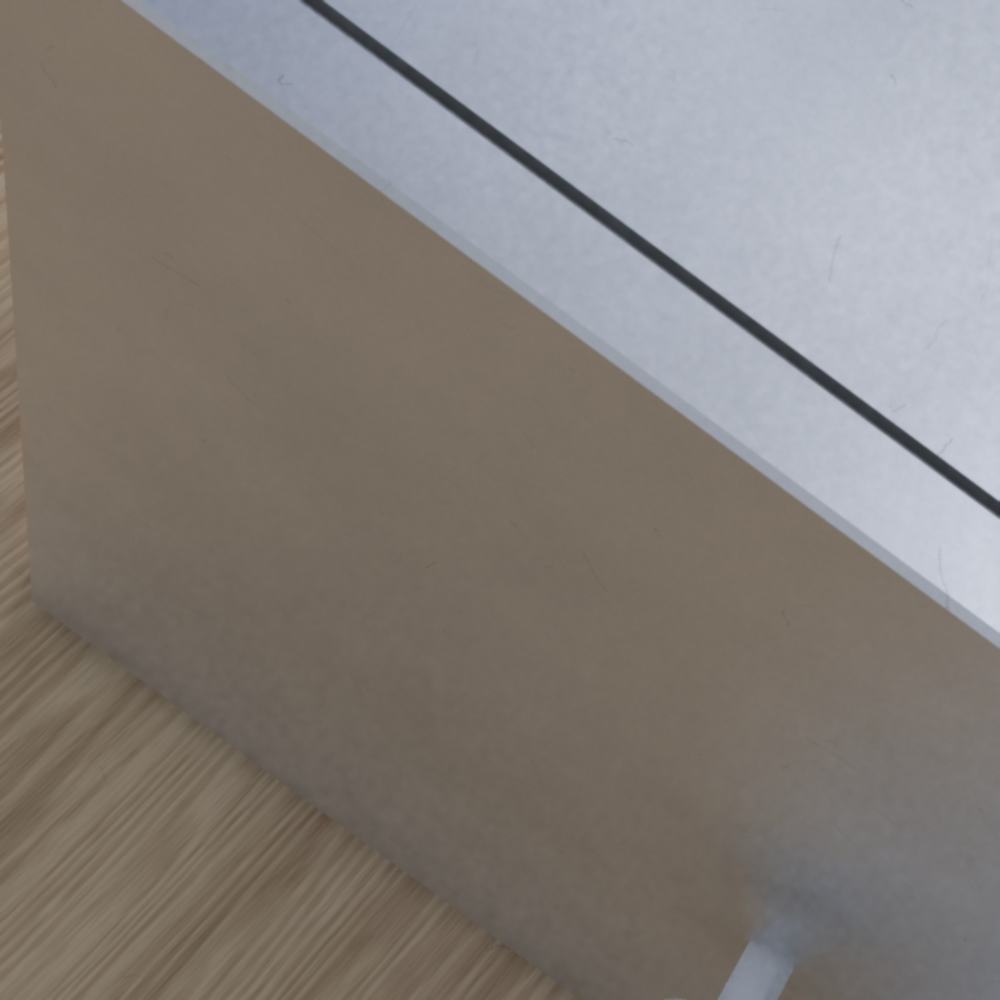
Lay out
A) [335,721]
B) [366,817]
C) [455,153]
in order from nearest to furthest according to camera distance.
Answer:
1. [455,153]
2. [335,721]
3. [366,817]

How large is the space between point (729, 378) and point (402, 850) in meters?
0.28

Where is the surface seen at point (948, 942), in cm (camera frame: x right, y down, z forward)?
(7.2, 7.1, 25.2)

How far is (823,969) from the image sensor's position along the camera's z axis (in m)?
0.30

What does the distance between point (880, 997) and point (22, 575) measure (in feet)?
0.88

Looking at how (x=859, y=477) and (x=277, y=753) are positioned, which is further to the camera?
(x=277, y=753)

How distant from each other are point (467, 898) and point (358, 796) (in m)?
0.05

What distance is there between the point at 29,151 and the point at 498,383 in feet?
0.25

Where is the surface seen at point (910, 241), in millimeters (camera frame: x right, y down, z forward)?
(49, -31, 187)

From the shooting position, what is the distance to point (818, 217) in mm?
185

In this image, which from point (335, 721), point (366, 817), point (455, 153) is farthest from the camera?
point (366, 817)

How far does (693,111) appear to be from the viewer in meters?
0.18

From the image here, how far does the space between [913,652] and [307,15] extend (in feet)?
0.33

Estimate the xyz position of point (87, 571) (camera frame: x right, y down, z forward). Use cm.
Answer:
(-10.0, 1.7, 37.9)

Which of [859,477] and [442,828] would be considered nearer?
[859,477]

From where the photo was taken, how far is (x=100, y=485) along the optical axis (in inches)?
12.49

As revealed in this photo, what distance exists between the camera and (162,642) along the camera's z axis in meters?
0.39

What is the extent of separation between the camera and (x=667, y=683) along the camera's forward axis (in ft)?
0.77

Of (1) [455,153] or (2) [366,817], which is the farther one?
(2) [366,817]

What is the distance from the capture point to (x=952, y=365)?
183mm

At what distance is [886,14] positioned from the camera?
0.20m

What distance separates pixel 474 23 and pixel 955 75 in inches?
2.46

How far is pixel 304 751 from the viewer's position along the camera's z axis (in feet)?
1.31
